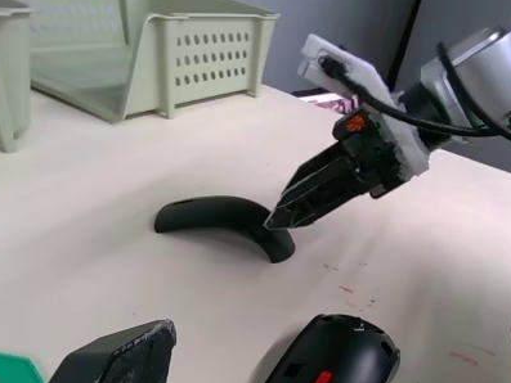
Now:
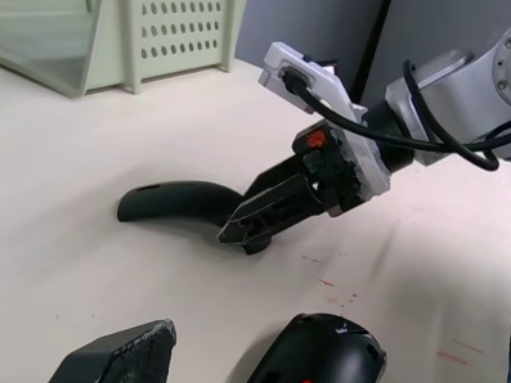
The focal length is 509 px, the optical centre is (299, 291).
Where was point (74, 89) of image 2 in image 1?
[114, 114]
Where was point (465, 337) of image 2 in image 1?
[478, 340]
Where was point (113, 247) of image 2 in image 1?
[151, 255]
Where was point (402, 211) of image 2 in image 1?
[420, 224]
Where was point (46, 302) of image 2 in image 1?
[93, 302]
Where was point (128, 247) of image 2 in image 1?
[164, 255]
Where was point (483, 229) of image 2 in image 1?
[499, 241]
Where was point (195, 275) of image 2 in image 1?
[224, 281]
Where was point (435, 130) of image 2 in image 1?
moved
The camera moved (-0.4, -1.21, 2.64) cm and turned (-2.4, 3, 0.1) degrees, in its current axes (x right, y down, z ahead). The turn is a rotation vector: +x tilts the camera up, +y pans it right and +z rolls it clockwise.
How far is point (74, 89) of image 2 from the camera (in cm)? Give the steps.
Same point in image 1: (114, 114)
Lens distortion: too large to triangulate
Depth ≈ 51.5 cm
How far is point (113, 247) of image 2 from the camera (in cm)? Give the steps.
Same point in image 1: (151, 255)
Lens distortion: small
Without the rotation = (151, 255) rotated by (2.4, -3, -0.1) degrees = (121, 233)
Shift in y = 233 - 247 = -14 px
Pixels from centre = 233 - 291 = -58 px
Depth = (focal length × move down - pixels from centre × move ahead) / shift = (509 × (-1.21) - (-58) × 2.64) / (-14) = (-615.89 - (-153.12)) / (-14) = -462.77 / (-14) = 33.1 cm
